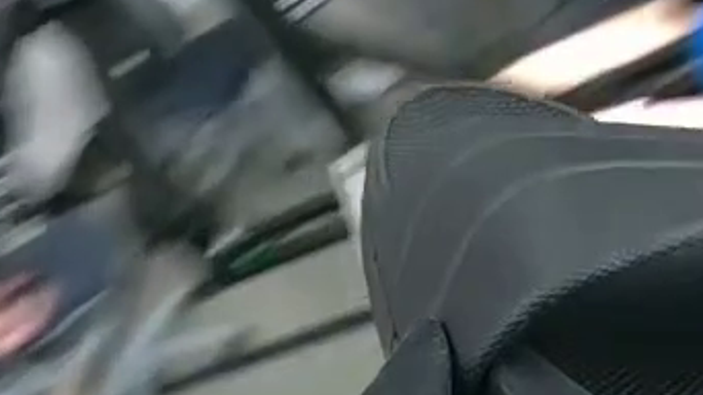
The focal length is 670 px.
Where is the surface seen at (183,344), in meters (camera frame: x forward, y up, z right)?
(2.308, -0.501, -0.564)

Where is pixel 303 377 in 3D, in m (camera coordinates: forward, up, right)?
(1.962, -0.528, -0.139)

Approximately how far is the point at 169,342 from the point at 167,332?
2.19 inches

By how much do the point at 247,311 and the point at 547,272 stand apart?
2.204m

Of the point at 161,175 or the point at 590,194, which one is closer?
the point at 590,194

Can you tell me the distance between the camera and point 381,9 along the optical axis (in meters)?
1.801

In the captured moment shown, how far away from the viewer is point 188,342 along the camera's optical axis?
230.2 cm

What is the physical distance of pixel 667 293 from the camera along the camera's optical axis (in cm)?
14.8

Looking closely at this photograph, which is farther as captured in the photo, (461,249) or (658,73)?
(658,73)

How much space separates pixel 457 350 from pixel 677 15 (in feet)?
2.317

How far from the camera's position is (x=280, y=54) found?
2.026 ft

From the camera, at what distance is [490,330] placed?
3.59 inches

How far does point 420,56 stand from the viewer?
2.109ft

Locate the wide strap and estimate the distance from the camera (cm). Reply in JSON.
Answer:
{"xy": [498, 315], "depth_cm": 9.2}

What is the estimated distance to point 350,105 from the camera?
658 millimetres

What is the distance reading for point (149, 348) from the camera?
7.864ft

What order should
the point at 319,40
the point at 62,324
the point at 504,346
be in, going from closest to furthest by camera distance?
the point at 504,346 < the point at 319,40 < the point at 62,324

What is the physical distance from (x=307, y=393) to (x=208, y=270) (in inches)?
46.12
